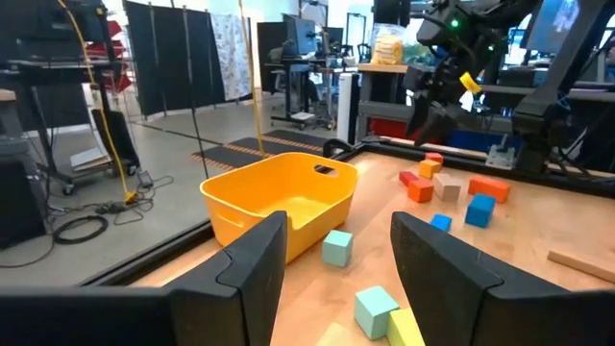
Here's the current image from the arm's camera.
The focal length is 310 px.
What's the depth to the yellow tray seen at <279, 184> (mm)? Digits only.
518
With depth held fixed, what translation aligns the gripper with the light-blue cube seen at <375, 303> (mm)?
right 49; down 149
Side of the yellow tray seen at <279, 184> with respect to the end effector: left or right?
left
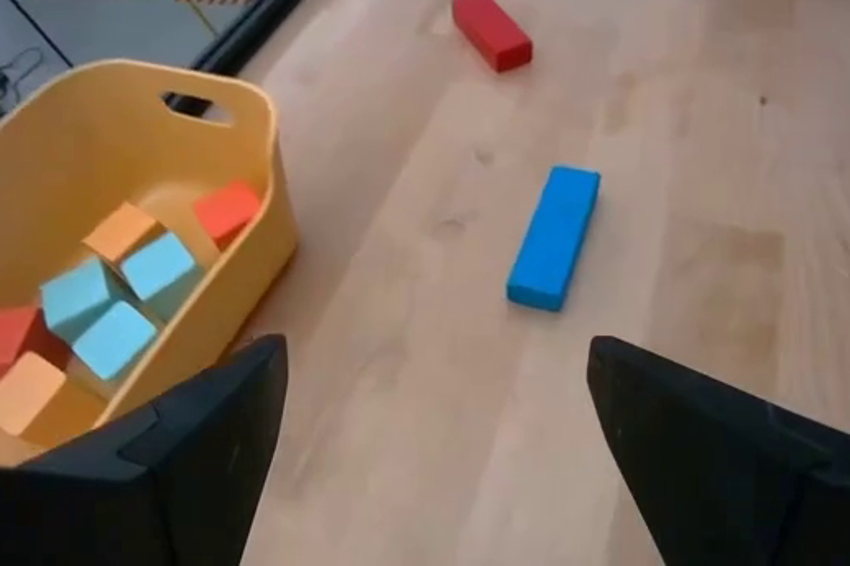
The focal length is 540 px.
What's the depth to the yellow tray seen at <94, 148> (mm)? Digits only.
291
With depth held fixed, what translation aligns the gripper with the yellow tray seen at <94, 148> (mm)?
left 173; up 22
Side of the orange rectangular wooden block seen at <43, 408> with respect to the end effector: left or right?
left
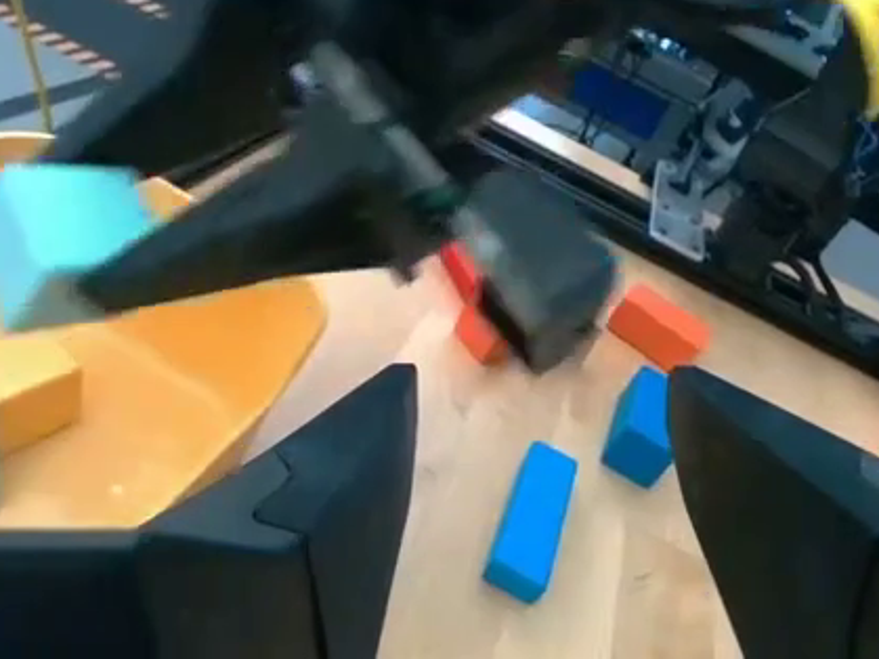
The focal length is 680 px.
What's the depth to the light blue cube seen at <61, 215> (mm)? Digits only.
156
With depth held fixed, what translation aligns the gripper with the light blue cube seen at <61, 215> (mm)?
left 107; up 18
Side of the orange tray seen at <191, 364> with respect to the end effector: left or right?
left
